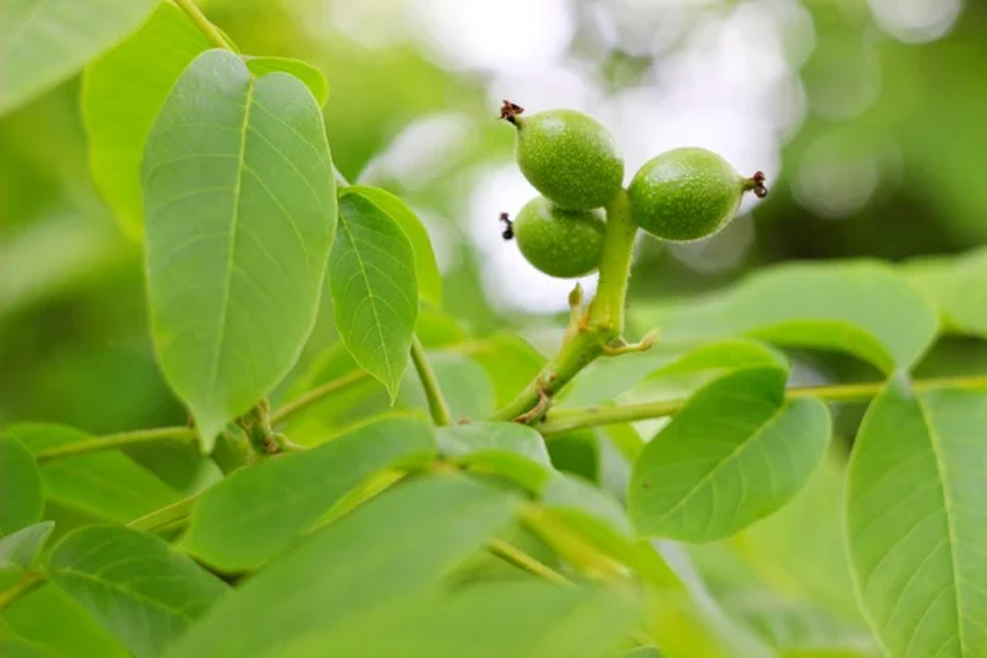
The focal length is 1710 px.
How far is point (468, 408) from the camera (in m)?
0.502
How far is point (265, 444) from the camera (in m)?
0.396
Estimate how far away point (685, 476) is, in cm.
41.3
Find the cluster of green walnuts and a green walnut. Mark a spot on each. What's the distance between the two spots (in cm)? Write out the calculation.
Cluster of green walnuts: at (599, 180), depth ≈ 41.7 cm
Green walnut: at (688, 194), depth ≈ 41.5 cm
Offset in the image plane ≈ 2.2 cm
Depth offset = 41.7 - 41.5 = 0.2 cm
Distance = √(offset in the image plane² + depth offset²) = √(2.2² + 0.2²) = 2.2 cm
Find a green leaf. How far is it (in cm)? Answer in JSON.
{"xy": [234, 232], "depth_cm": 34.5}
